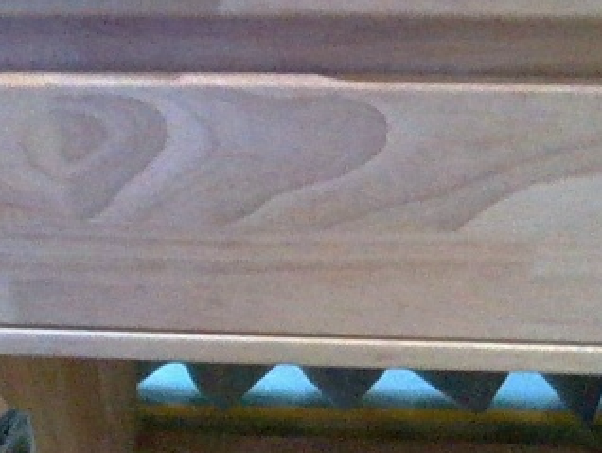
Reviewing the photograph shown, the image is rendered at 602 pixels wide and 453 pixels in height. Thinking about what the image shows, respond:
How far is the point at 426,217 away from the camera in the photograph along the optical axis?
34.8 cm

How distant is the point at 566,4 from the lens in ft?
0.974

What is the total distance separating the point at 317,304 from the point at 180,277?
6.8 centimetres

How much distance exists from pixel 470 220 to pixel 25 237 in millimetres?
211

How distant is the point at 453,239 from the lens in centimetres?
35.4

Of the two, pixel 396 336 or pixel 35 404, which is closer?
pixel 396 336

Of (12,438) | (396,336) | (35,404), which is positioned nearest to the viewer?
(12,438)

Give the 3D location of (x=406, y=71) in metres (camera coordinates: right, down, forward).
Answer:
(0.043, -0.064, 0.317)

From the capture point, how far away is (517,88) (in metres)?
0.316

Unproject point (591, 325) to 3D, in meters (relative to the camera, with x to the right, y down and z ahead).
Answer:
(0.142, 0.049, 0.372)

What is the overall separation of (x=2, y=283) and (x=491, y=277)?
241mm

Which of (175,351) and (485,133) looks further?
(175,351)

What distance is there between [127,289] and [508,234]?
184mm

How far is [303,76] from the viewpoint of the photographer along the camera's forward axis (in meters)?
0.316

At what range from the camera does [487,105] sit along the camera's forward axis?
32.0 cm

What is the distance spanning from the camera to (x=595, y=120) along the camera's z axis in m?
0.321

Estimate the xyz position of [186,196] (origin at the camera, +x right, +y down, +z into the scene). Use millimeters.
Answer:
(-53, -14, 345)

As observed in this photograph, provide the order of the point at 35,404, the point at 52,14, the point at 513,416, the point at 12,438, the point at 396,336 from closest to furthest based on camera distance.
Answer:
1. the point at 12,438
2. the point at 52,14
3. the point at 396,336
4. the point at 35,404
5. the point at 513,416

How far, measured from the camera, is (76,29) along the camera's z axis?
308 mm

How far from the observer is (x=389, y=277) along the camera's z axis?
0.363m

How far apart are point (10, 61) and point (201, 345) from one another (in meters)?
0.164

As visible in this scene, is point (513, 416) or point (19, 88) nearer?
point (19, 88)

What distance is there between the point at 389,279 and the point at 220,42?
13.6cm
